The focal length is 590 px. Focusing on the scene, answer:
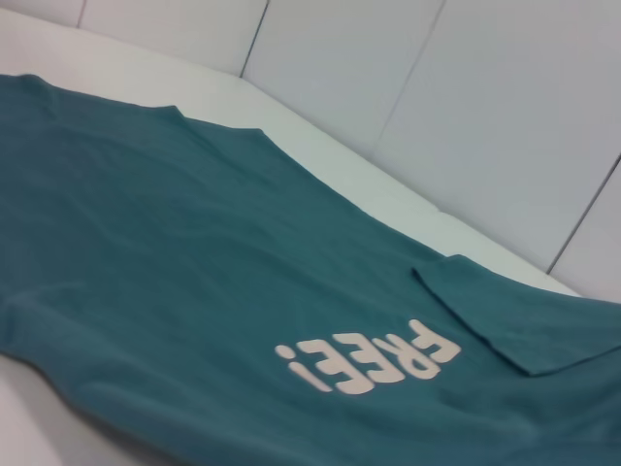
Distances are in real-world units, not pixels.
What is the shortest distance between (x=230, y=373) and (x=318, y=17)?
103.2 centimetres

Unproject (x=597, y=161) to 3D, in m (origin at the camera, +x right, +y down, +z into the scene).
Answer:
(0.435, -0.112, 0.887)

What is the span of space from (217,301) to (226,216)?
16.1cm

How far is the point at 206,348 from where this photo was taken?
13.61 inches

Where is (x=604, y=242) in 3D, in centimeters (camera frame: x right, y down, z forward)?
(44.3, 0.8, 88.0)

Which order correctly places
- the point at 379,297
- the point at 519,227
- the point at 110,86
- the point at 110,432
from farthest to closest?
the point at 519,227
the point at 110,86
the point at 379,297
the point at 110,432

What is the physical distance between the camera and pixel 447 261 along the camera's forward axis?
691 millimetres

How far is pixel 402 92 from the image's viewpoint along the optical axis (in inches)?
43.35

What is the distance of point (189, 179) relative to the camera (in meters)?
0.598

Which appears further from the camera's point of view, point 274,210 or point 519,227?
point 519,227

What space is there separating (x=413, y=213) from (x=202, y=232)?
49.0 centimetres

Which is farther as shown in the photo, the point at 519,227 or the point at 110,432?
the point at 519,227

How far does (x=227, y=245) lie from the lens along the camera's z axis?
491 millimetres

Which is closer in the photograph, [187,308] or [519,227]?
[187,308]

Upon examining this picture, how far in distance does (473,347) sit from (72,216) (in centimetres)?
34.5

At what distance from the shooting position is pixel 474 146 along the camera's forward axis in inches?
39.73

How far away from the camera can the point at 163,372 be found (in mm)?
308

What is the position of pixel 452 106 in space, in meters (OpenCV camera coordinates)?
(0.259, -0.228, 1.036)

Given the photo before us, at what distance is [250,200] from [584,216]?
55.3cm

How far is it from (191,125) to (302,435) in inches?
21.63

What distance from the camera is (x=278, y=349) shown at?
1.248 feet

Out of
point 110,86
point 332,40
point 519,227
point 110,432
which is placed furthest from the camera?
point 332,40

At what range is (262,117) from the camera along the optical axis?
105.8 centimetres
